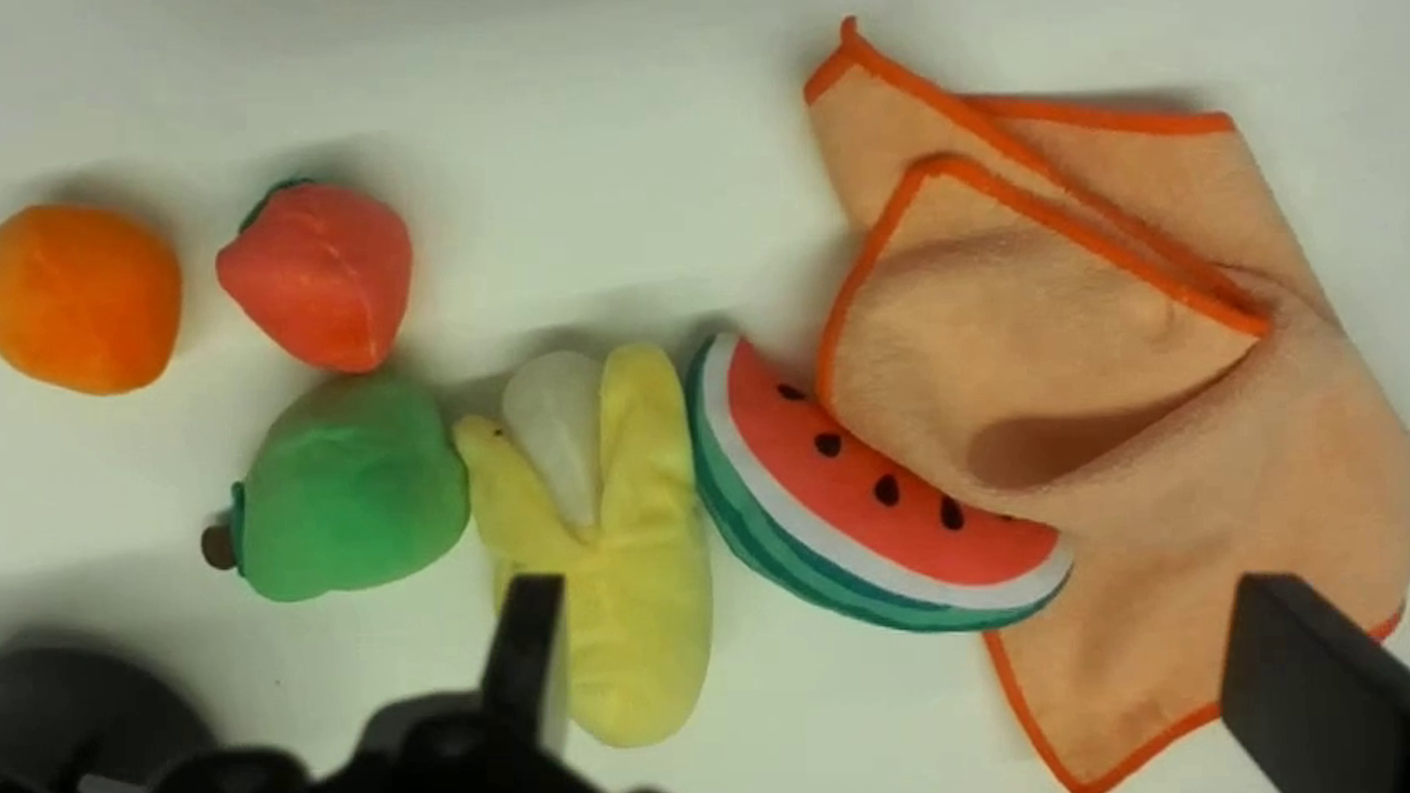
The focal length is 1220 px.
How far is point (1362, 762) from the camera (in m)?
0.13
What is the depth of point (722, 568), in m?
0.41
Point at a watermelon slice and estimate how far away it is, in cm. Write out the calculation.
Location: (842, 527)
Edges: (690, 418), (1021, 620)
Size in pixels = sqrt((1021 - 690)^2 + (620 - 418)^2) = 388 px
Physical size: about 12.1 cm
Distance = focal length * physical size / size in pixels = 1220 * 12.1 / 388 = 38.0 cm
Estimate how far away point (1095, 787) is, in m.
0.42
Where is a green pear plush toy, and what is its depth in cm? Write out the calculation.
Location: (347, 518)
Edges: (290, 600), (423, 392)
Size in pixels = sqrt((423 - 290)^2 + (600 - 392)^2) = 247 px
Physical size: about 7.4 cm
Distance = focal length * physical size / size in pixels = 1220 * 7.4 / 247 = 36.6 cm
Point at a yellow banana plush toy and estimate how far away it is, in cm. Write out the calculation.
Location: (584, 498)
Edges: (559, 353), (618, 746)
Size in pixels = sqrt((618 - 559)^2 + (746 - 353)^2) = 397 px
Physical size: about 12.2 cm
Distance = focal length * physical size / size in pixels = 1220 * 12.2 / 397 = 37.5 cm
